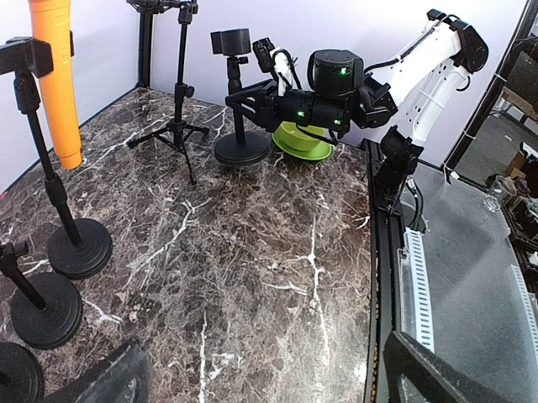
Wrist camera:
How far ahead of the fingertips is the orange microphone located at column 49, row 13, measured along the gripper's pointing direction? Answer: 130 millimetres
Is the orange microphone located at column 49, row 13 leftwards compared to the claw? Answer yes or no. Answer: yes
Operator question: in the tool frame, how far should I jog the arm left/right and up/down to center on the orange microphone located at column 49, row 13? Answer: left 169 millimetres, up 162 millimetres
